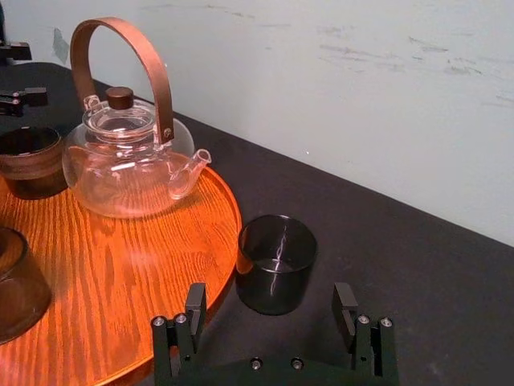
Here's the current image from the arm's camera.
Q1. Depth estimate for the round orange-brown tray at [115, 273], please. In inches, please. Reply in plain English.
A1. Maybe 11.2 inches.

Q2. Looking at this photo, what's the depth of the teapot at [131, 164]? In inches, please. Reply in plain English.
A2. I'd estimate 12.1 inches.

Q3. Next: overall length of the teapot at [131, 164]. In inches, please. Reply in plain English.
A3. close to 7.4 inches

